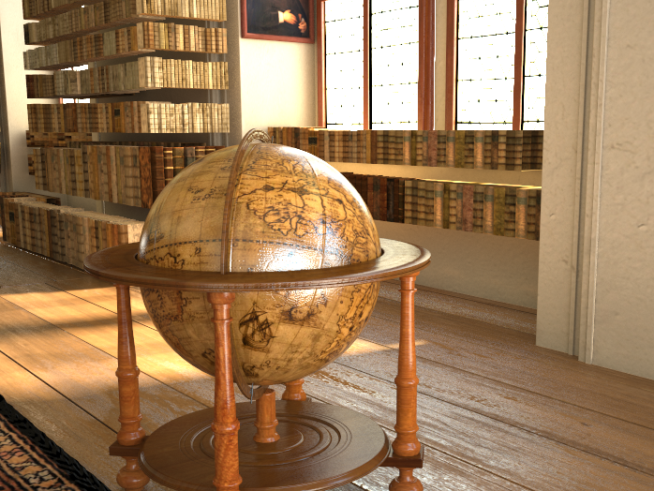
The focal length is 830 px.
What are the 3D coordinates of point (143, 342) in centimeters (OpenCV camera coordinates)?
(-126, 67, 580)

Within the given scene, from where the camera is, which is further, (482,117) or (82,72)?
(82,72)

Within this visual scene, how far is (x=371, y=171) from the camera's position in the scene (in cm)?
826

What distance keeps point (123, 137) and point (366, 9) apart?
403cm

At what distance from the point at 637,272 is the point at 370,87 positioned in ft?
13.2

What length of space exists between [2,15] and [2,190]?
9.79ft

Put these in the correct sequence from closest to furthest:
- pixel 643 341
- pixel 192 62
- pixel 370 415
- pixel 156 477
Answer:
pixel 156 477 → pixel 370 415 → pixel 643 341 → pixel 192 62

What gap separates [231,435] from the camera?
2668 mm

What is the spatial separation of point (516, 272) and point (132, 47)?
418 cm

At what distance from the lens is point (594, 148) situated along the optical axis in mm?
4940

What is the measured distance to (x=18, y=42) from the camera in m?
14.7

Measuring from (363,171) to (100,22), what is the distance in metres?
3.01

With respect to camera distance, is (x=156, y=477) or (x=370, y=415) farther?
(x=370, y=415)

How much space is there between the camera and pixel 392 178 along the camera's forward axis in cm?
712

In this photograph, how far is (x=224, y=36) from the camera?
8221mm

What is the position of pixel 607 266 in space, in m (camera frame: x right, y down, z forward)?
(1.69, 0.13, 4.92)

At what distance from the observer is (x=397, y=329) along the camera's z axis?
238 inches

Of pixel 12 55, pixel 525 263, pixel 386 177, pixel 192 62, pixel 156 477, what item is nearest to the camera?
pixel 156 477

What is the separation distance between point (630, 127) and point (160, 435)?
10.3 ft

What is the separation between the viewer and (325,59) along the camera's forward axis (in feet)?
28.5

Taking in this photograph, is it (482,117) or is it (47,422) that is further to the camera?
(482,117)

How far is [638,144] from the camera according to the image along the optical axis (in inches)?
185

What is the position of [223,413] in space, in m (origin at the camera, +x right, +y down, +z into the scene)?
(-0.33, 0.54, 2.65)
